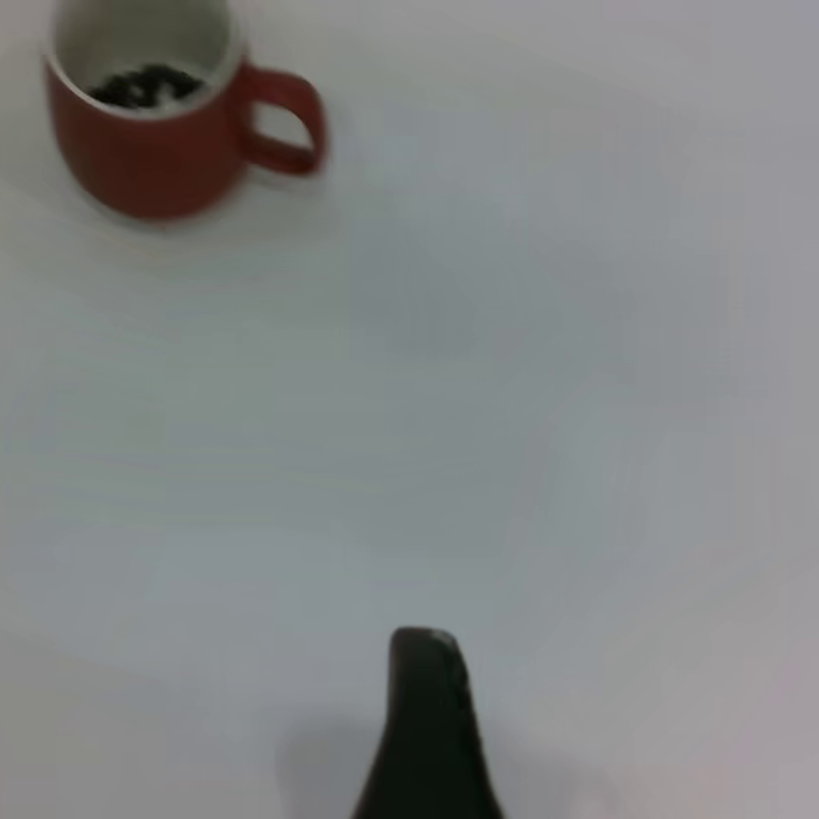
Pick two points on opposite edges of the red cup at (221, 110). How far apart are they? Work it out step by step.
Physical span ≈ 11.8 cm
Edge pixels: (50, 110), (323, 110)
Span in pixels = 323 - 50 = 273 px
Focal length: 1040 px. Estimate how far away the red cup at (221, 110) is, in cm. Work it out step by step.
Depth = focal length × physical span / span in pixels = 1040 × 11.8 / 273 = 45.0 cm
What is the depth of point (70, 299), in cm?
48.5
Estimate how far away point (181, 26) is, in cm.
48.7
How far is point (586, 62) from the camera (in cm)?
53.3
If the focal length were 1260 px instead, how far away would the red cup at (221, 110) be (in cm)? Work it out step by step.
Depth = focal length × physical span / span in pixels = 1260 × 11.8 / 273 = 54.5 cm
